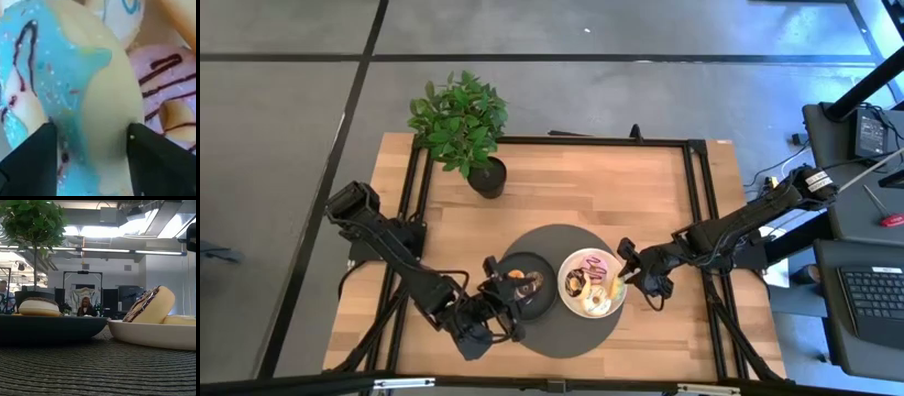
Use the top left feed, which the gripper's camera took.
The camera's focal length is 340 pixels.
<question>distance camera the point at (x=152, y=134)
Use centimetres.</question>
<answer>9.9 centimeters</answer>
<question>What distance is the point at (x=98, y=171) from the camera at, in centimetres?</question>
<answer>10.6 centimeters</answer>
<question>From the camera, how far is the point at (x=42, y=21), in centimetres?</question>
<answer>10.9 centimeters</answer>
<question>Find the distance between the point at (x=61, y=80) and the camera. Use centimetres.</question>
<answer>10.3 centimeters</answer>
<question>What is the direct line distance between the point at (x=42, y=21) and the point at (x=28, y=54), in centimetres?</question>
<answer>1.2 centimeters</answer>
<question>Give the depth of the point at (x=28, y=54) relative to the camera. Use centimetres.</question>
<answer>11.0 centimeters</answer>
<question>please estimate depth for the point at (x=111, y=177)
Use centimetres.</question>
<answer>10.8 centimeters</answer>
